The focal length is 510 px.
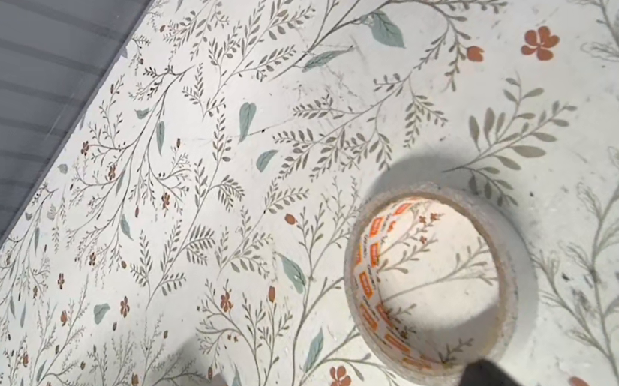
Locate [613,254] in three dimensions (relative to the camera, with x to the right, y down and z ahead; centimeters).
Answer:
(12.6, 2.1, 25.4)

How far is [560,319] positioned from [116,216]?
39.6 cm

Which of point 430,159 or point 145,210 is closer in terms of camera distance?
point 430,159

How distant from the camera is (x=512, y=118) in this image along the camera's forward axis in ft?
0.92

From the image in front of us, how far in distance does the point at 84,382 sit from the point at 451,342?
0.39 m

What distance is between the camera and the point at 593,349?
258 millimetres

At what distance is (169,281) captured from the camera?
44.4 centimetres

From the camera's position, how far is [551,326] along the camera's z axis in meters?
0.27

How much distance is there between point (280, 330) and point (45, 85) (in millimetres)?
424

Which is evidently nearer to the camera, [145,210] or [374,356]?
[374,356]

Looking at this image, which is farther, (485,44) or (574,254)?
(485,44)

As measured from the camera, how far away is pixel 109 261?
50.8 centimetres

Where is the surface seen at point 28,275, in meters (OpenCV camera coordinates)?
(-0.369, 0.102, 0.629)

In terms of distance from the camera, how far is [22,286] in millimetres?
638

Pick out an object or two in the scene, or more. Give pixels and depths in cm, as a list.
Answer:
- tape roll [435,282]: 30.2 cm

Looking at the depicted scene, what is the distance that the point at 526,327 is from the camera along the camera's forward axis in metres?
0.26

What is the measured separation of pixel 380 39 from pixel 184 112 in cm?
20.7

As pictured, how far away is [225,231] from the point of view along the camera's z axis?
0.41 meters
